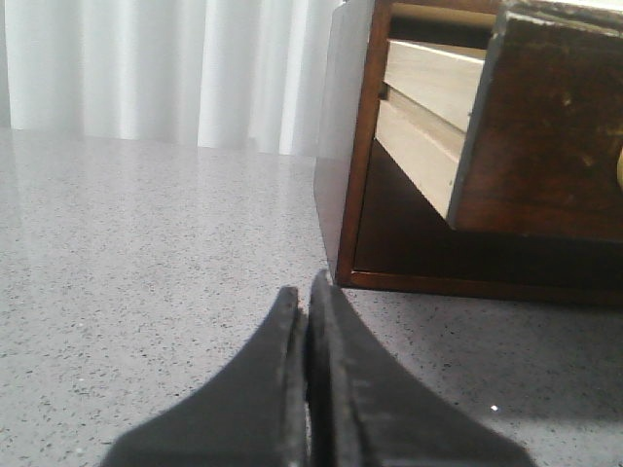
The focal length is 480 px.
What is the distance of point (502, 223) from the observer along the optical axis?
18.2 cm

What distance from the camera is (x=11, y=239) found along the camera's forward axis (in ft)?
1.232

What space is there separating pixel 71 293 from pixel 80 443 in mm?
131

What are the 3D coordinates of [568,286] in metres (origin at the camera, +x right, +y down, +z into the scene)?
(0.195, 0.057, 0.368)

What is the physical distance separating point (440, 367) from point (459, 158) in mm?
149

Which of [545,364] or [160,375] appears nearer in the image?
[160,375]

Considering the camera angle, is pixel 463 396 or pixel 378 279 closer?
pixel 463 396

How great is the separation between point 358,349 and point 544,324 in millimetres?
299

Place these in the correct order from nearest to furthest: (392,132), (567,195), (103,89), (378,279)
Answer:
(567,195) < (392,132) < (378,279) < (103,89)

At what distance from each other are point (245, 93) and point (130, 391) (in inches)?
22.39

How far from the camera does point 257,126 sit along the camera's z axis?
755 mm

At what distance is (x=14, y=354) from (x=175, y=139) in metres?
0.543

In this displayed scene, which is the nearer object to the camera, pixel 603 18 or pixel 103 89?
pixel 603 18

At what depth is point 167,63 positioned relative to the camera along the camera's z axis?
2.342ft

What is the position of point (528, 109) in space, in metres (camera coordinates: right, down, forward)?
(0.074, -0.035, 0.166)

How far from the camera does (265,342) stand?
93 millimetres

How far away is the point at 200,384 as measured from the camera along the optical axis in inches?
9.56

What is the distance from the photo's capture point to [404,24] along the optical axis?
31.0 centimetres

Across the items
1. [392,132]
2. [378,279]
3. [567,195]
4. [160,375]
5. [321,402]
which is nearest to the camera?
[321,402]

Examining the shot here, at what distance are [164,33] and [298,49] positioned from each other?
7.66 inches

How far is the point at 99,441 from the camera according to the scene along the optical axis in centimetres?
20.4

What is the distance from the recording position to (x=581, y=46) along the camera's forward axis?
159 millimetres

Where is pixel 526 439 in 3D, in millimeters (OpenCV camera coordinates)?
(103, 110, 232)
